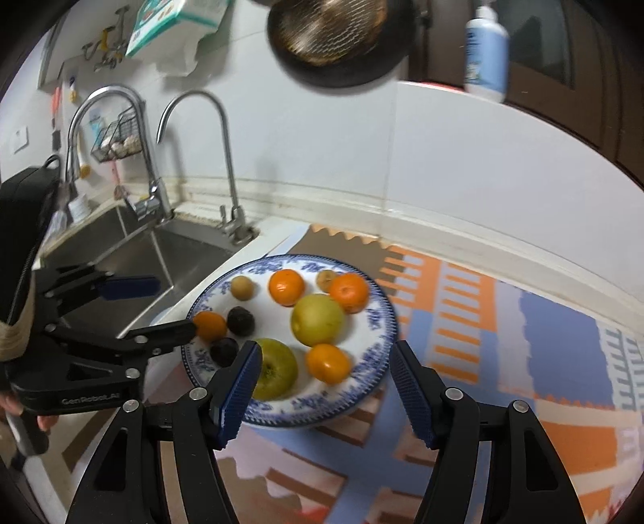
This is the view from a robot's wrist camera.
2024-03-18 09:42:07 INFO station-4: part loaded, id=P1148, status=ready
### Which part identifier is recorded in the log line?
The recorded part identifier is P1148.

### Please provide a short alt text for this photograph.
A plate of assorted round fruit rests on a colourful mat beside a kitchen sink, with black gripper jaws in the foreground.

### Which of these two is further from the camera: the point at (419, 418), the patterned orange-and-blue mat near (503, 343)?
patterned orange-and-blue mat near (503, 343)

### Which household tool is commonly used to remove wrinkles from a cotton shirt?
A clothes iron

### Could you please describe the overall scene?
The photograph shows a kitchen counter with a metal sink against a white wall, viewed through a wide-angle lens. A blue-and-white plate holding fruit sits on a patterned mat, and black gripper jaws extend into view from the bottom. A dark pan hangs on the wall above.

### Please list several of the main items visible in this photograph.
Plate, fruit, patterned mat, sink, faucets, hanging pan, bottle, gripper jaws

